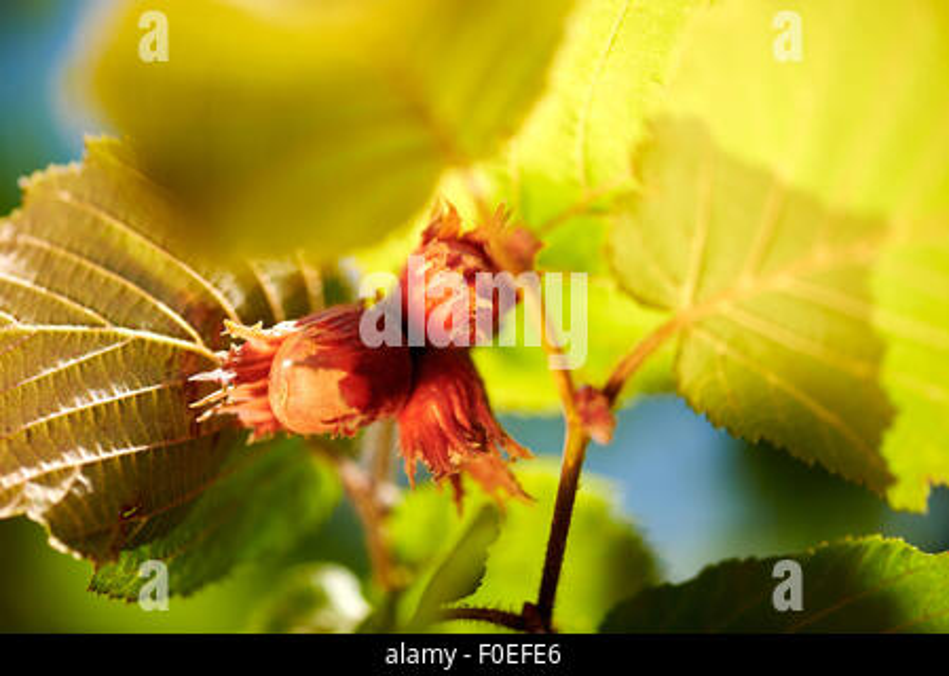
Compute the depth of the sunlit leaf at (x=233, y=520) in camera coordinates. 263 mm.
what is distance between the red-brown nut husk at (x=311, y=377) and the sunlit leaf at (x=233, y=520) 69 mm.
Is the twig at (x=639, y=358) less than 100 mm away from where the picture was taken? No.
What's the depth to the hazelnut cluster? 208 mm.
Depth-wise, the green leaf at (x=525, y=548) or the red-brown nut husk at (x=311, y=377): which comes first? The red-brown nut husk.
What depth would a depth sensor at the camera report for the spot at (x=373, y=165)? 180 mm.
